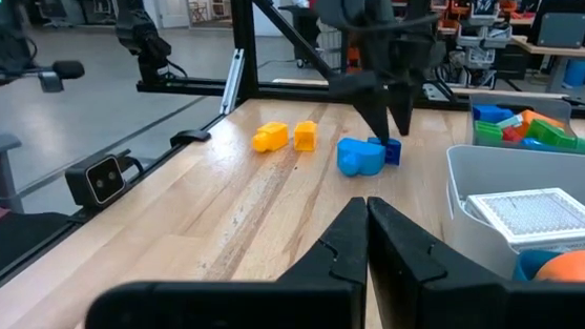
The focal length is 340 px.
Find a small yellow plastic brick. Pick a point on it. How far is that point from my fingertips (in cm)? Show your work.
Where the fingertips would meet: at (363, 209), depth ≈ 10.9 cm
Small yellow plastic brick: at (271, 138), depth ≈ 52.1 cm
Ahead = object depth - fingertip depth = 52.1 - 10.9 = 41.2 cm
Right of the fingertips ≈ -10.0 cm
Down from the fingertips ≈ -3.9 cm
Total distance = √(ahead² + right² + down²) = √(41.2² + (-10.0)² + (-3.9)²) = 42.6 cm
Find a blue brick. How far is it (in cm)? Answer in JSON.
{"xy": [393, 149], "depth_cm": 49.1}
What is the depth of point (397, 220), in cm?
8.6
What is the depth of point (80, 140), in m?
2.470
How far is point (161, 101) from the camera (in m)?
3.255
